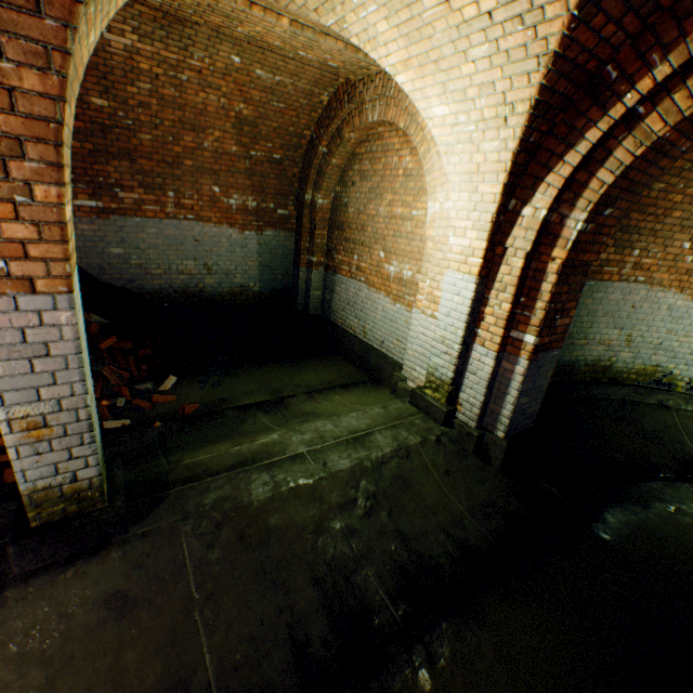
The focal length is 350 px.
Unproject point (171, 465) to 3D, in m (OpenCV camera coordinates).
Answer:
(-1.64, 1.11, 3.26)

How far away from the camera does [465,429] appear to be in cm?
425

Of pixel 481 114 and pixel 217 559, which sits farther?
pixel 481 114

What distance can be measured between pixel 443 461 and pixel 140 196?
6.39 meters

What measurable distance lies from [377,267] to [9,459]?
5.40m

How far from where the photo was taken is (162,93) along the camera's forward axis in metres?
5.16

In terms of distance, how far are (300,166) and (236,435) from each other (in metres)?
5.55

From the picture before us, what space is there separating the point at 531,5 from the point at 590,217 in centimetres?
170

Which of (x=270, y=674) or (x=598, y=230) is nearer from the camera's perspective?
(x=270, y=674)

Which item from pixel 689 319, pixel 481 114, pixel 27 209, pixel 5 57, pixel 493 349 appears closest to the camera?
pixel 5 57

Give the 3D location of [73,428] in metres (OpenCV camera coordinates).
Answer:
(-1.73, 0.52, 2.20)

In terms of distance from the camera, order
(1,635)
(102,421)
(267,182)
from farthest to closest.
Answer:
(267,182)
(102,421)
(1,635)

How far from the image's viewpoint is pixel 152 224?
622 centimetres

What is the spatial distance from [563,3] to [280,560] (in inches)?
173

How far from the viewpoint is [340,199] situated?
22.5ft

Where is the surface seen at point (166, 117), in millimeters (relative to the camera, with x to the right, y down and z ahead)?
(-2837, -3604, 5453)

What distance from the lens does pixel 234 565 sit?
2639mm

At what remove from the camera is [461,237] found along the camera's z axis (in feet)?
12.8

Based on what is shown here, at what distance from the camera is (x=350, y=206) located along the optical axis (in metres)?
6.61

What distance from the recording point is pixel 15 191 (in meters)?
1.64

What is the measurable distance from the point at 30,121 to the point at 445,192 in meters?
3.80

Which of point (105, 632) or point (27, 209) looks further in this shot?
point (105, 632)

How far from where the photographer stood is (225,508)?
288cm
